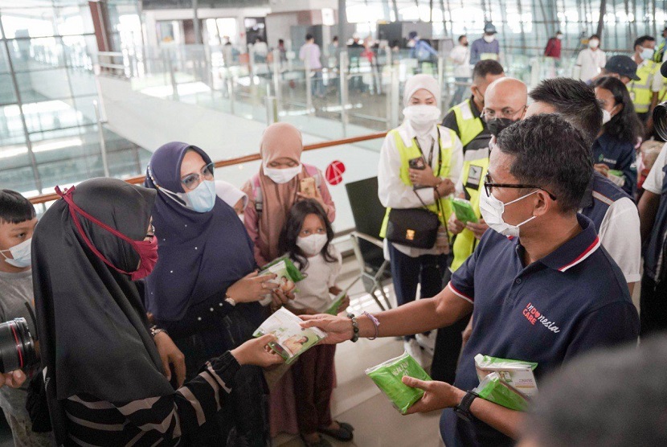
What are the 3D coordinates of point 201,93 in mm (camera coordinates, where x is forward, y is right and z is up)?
(9789, -2753, 2703)

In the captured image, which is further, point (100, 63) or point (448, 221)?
point (100, 63)

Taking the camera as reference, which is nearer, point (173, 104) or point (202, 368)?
point (202, 368)

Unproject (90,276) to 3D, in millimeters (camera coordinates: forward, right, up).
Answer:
(1284, -664, -144)

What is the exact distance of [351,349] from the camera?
3322 millimetres

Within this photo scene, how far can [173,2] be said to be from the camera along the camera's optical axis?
20.5 m

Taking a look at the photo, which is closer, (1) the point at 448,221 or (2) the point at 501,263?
(2) the point at 501,263

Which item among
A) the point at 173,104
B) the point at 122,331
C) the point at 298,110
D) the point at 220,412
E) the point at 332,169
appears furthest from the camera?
the point at 173,104

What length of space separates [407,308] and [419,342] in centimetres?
166

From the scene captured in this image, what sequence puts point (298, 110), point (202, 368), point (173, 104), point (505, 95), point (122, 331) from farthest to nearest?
1. point (173, 104)
2. point (298, 110)
3. point (505, 95)
4. point (202, 368)
5. point (122, 331)

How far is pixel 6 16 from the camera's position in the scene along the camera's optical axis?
1023 centimetres

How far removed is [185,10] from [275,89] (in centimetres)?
1588

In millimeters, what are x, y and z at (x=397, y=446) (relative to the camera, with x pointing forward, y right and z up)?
(2484, 338, -1179)

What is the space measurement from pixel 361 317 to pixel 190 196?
0.91 m

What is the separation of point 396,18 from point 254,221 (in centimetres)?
2006

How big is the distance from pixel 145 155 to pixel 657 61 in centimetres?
1025

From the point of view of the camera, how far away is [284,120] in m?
7.27

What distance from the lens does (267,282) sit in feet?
6.75

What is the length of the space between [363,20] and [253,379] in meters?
20.8

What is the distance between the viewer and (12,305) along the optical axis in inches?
68.9

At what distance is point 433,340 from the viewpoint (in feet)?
10.7

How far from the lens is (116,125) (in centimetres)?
916

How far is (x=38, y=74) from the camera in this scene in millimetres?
11586
